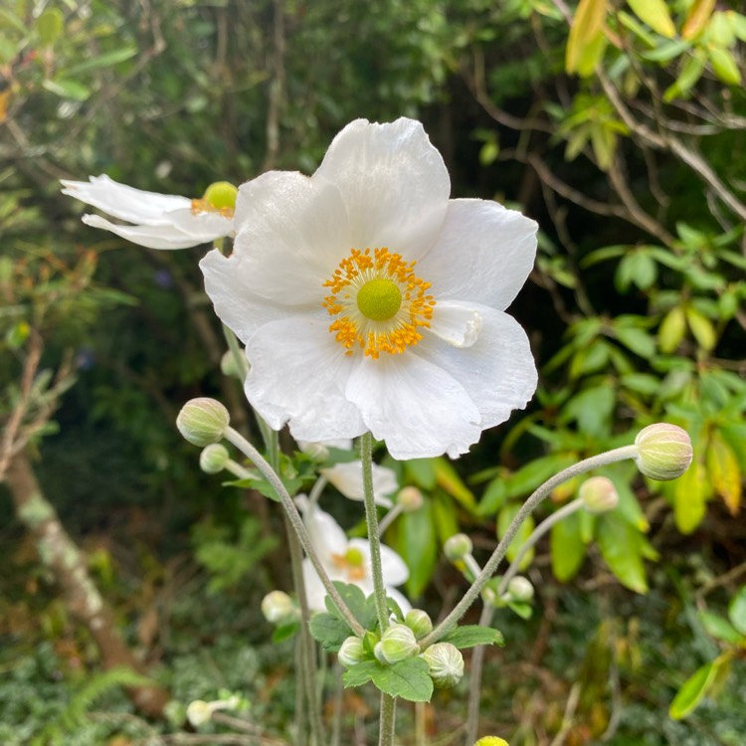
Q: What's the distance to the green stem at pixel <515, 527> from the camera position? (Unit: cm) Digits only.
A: 18.4
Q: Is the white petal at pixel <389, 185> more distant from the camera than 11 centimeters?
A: Yes.
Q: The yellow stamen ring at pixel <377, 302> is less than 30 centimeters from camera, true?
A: Yes.
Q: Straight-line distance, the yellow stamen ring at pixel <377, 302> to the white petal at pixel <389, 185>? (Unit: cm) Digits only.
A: 2.5
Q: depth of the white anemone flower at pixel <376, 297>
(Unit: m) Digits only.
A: 0.198
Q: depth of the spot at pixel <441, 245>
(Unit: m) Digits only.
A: 0.196
